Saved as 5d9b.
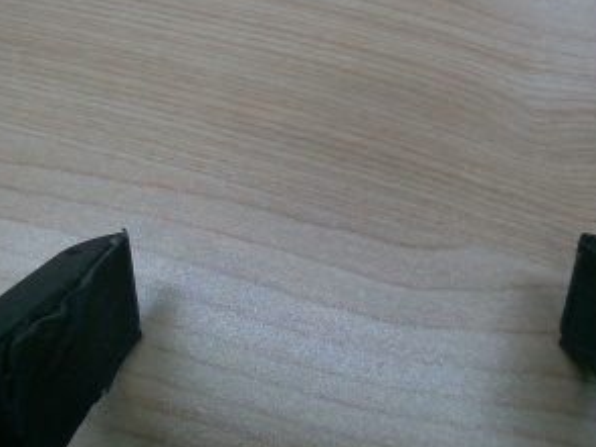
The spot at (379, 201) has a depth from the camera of 11.2 cm.
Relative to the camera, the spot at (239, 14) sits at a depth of 14.3 cm.
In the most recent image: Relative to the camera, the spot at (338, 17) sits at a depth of 14.2 cm.
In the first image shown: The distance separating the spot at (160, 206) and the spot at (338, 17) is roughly 8.5 cm.
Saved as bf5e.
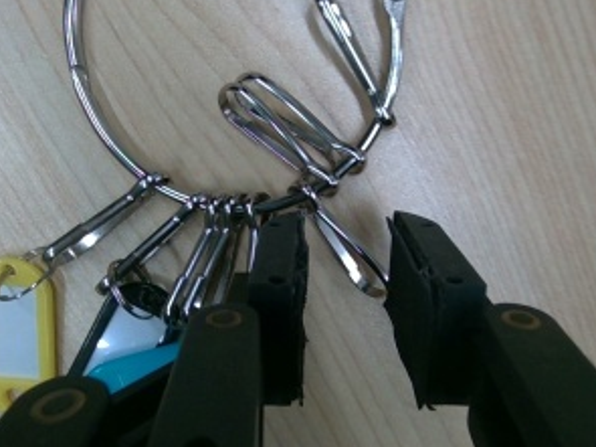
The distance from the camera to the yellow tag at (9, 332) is 12.3 cm.
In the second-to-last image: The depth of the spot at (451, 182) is 11.5 cm.
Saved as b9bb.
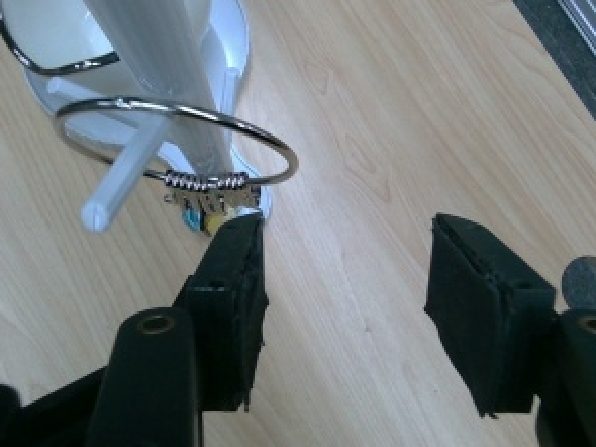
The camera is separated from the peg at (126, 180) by 11.1 cm.
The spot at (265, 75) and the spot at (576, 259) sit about 28.2 cm from each other.
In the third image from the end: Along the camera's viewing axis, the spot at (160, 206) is 11.2 cm out.
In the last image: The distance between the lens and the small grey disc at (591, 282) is 33.3 cm.
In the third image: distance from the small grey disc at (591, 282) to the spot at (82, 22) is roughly 40.4 cm
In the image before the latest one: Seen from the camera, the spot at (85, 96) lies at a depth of 11.4 cm.
